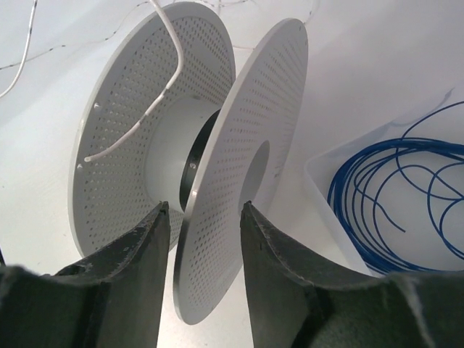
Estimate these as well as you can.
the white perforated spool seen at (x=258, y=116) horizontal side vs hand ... right
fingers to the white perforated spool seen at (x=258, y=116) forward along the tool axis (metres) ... 0.032
